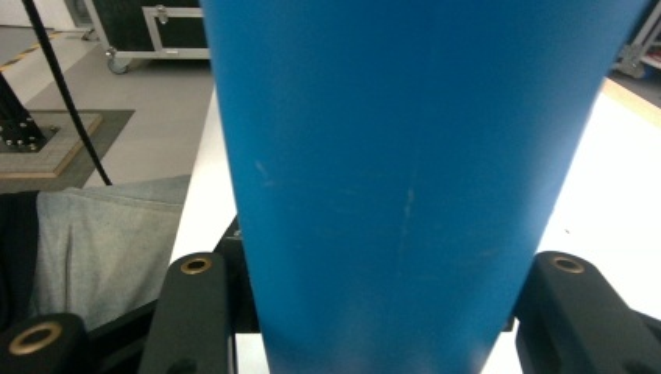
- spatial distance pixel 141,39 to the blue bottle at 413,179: 82 inches
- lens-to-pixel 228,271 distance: 3 inches
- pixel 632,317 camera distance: 2 inches
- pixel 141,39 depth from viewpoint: 68 inches
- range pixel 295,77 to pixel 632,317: 3 inches
